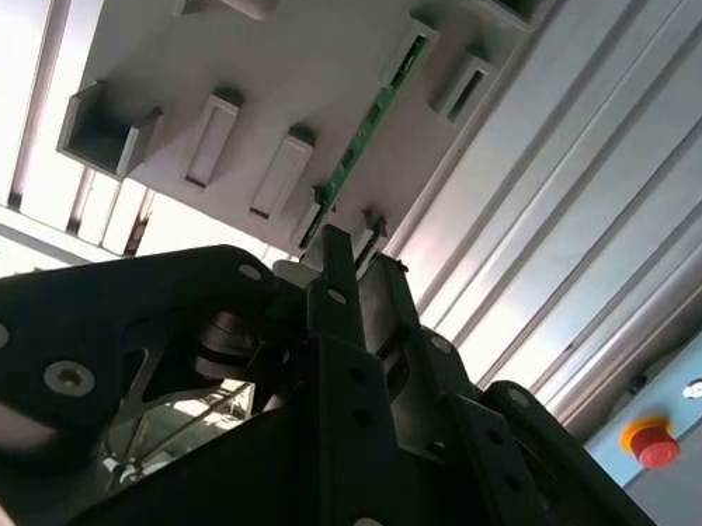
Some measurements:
**farther from camera: the green strip or the red button? Answer in a sentence.**
Of the two, the green strip and the red button, the farther is the red button.

**width of the red button in meters? Answer in a sentence.**
From the image, the width of the red button is estimated at 0.026 metres.

